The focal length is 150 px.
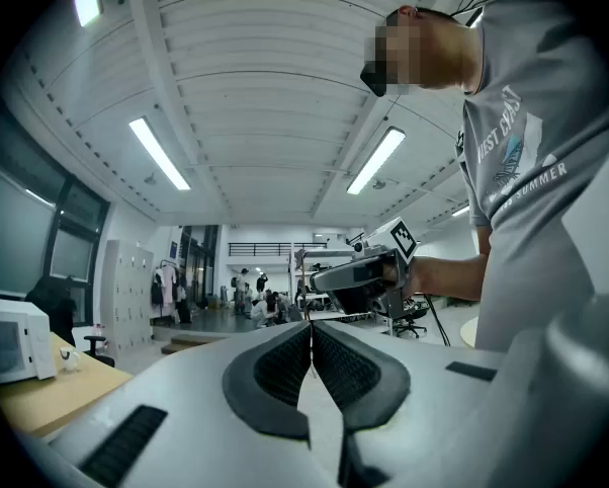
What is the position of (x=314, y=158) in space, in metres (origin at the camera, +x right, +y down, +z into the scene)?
(0.123, -1.160, 1.937)

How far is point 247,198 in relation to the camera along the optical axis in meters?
2.731

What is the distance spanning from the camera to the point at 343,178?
2.323 meters

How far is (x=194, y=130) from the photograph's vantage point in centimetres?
126.5

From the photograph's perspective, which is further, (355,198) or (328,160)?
(355,198)

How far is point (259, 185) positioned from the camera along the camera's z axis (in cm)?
240.2

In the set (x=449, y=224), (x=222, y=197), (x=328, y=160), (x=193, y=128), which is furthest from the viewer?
(x=449, y=224)

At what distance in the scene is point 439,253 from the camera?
368.8 centimetres

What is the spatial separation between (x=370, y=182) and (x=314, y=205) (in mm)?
1199

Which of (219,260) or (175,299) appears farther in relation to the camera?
(219,260)

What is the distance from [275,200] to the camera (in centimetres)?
290.5

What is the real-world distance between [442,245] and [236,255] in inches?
230.32

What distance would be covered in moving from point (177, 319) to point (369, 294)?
163.23 inches

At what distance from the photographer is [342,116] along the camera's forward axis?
4.421 feet

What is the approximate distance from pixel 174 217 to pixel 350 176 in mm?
3564

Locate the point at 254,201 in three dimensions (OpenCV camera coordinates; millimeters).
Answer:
(-965, -811, 2859)

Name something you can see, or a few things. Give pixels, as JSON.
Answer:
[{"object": "cup", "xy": [69, 357]}, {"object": "microwave", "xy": [16, 336]}]

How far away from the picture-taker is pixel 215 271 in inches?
145.97
